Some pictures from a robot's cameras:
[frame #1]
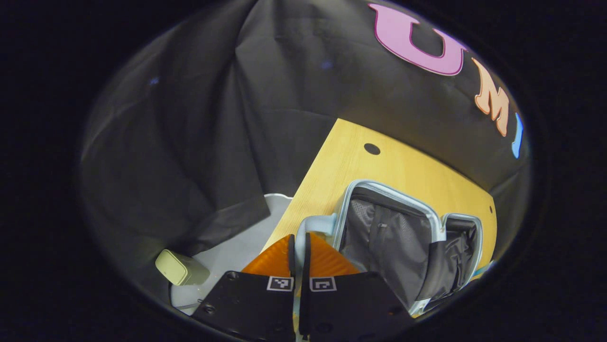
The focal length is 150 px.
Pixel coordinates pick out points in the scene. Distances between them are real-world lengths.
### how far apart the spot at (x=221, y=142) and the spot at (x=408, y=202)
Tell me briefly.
Around 641 mm, point to point.

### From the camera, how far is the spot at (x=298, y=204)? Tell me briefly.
246 mm.

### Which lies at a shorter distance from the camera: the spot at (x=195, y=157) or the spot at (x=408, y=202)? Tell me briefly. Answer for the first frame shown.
Looks like the spot at (x=408, y=202).

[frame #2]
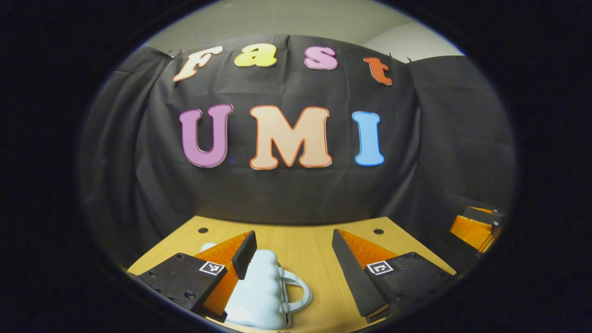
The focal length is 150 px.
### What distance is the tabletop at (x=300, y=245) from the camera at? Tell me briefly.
Around 512 mm.

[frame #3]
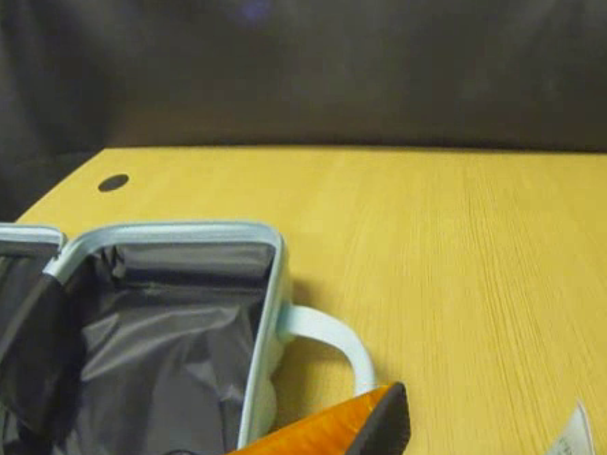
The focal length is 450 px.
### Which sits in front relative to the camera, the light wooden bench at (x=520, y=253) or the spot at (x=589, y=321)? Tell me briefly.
The spot at (x=589, y=321) is closer to the camera.

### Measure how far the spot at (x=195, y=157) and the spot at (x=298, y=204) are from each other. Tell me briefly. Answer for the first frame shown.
Roughly 496 mm.

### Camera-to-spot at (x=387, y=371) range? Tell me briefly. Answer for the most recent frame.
I'd say 302 mm.

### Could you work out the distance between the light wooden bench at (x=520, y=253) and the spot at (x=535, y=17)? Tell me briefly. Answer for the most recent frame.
About 364 mm apart.

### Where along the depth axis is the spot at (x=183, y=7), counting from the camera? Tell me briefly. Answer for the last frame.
It's 565 mm away.

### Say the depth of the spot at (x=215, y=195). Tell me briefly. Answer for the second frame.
The depth is 611 mm.

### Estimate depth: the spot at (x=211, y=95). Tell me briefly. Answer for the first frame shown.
I'd estimate 399 mm.

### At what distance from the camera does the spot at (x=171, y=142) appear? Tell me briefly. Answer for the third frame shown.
The spot at (x=171, y=142) sits about 718 mm away.

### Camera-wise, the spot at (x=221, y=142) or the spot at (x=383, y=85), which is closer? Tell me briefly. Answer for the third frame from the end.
The spot at (x=383, y=85) is the nearer one.

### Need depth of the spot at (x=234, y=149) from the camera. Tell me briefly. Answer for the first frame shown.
Its depth is about 601 mm.

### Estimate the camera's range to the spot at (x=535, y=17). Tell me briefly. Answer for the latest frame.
Maybe 453 mm.

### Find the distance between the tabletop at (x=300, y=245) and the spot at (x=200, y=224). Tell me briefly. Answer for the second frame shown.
About 506 mm apart.

